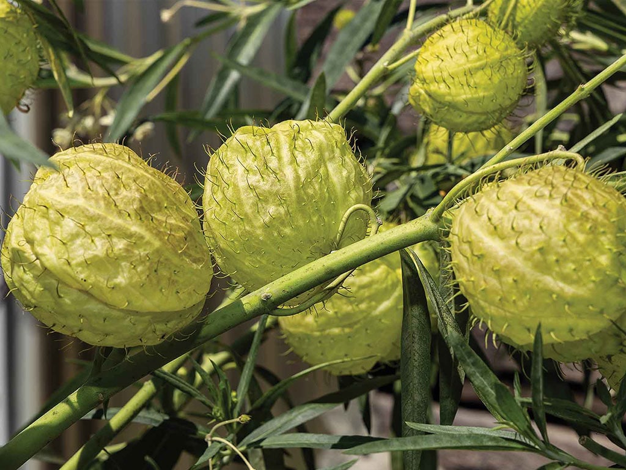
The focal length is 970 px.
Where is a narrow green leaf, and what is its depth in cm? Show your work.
Position in the image: (438, 443)
Edges: (344, 452), (532, 448)
Size in the image = sqrt((532 - 344)**2 + (452 - 448)**2) = 188 px
True size ~ 6.6 cm
Distance = focal length * true size / size in the image = 970 * 6.6 / 188 = 34.1 cm
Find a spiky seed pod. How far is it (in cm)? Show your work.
Position in the image: (281, 199)
Edges: (216, 259), (346, 140)
Size in the image = sqrt((346 - 216)**2 + (259 - 140)**2) = 176 px
True size ~ 6.4 cm
Distance = focal length * true size / size in the image = 970 * 6.4 / 176 = 35.3 cm
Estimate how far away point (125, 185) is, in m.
0.334
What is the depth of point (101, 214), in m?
0.325
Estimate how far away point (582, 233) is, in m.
0.309
